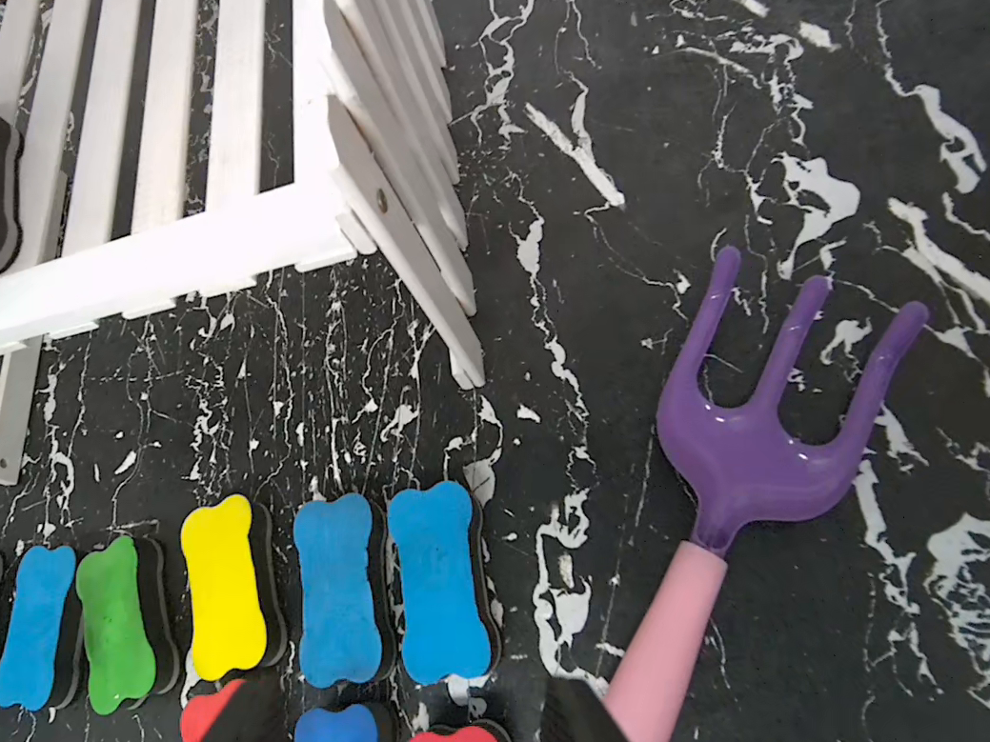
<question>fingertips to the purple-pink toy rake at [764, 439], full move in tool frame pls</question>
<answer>right by 13.3 centimetres, down by 5.2 centimetres and forward by 14.4 centimetres</answer>
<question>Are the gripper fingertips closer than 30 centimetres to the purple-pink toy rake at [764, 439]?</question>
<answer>yes</answer>
